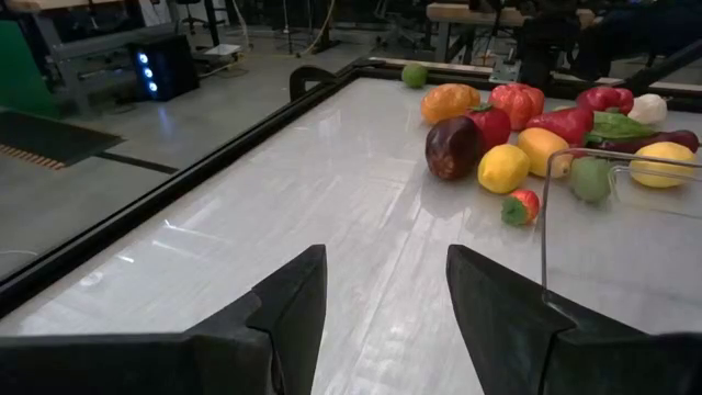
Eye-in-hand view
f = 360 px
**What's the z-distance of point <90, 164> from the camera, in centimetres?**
233.4 centimetres.

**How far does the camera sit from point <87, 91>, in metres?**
3.045 metres.

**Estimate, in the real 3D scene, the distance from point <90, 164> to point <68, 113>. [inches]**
47.0 inches.

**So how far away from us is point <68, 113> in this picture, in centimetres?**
308.9 centimetres.

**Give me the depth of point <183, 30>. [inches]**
141.0 inches.

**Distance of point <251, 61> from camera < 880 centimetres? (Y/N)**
Y.

